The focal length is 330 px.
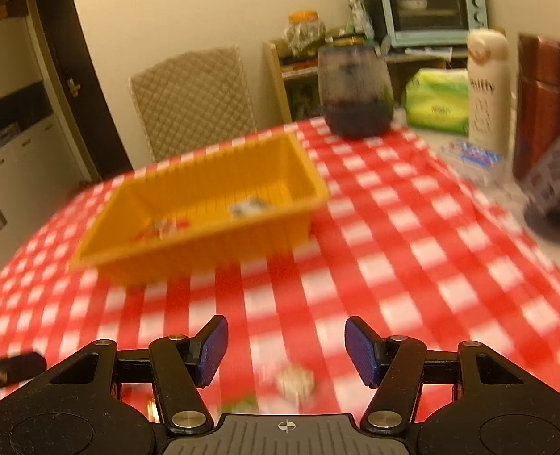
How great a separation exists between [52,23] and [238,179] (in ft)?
10.98

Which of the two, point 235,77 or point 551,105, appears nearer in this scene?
point 551,105

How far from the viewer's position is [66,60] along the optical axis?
8.003ft

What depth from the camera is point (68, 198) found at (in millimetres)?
2636

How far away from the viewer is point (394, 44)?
3.339 ft

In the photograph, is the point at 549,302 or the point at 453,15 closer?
the point at 549,302

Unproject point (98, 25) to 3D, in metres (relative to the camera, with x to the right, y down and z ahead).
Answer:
(-0.795, -0.897, 1.108)

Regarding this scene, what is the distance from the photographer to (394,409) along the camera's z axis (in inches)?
2.28

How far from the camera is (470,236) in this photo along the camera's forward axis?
299mm

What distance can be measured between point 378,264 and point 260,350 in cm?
13.5

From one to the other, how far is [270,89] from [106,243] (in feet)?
3.88

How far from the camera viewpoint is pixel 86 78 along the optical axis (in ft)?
8.43

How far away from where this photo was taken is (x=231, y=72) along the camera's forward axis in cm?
112.2

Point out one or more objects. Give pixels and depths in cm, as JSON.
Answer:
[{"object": "small pale wrapped snack", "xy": [295, 380], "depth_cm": 21.5}]

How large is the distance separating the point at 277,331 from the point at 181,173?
291mm

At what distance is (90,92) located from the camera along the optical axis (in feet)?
8.70

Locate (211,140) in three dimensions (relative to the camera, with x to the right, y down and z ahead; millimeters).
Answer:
(-262, -331, 1225)

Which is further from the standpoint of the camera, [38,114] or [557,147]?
[38,114]
